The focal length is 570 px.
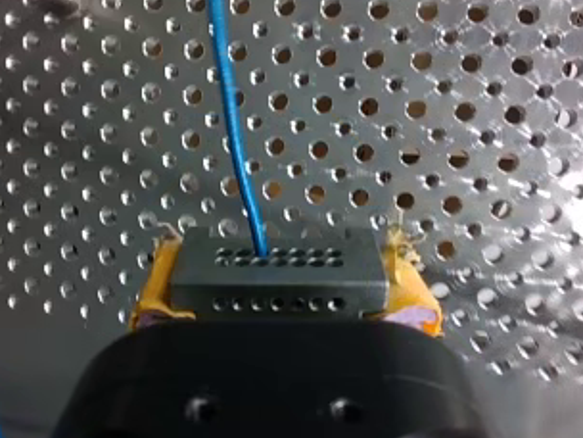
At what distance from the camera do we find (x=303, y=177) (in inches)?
10.28

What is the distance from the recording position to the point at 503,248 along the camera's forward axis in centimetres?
25.3

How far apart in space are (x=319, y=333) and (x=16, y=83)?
0.815ft

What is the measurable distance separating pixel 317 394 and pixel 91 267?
0.770ft

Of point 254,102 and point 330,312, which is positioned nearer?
point 330,312

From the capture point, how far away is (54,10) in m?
0.27

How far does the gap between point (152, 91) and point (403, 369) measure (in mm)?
221

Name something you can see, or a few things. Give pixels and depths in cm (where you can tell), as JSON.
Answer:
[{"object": "blue cable", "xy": [233, 114]}, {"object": "black connector", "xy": [275, 271], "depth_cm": 11.2}, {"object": "perforated bench", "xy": [495, 106], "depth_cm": 24.5}]

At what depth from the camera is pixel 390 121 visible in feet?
0.83

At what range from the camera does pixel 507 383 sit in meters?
0.26

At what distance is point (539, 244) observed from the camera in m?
0.25

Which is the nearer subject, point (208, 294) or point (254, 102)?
point (208, 294)

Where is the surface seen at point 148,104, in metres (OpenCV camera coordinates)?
(-0.067, -0.053, 0.267)

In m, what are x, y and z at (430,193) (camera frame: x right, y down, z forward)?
(0.061, -0.011, 0.254)

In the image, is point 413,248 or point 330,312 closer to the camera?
point 330,312

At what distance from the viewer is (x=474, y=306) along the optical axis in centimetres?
25.9

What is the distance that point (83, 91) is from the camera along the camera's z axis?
0.887ft

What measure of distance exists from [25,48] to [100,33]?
3.9 cm
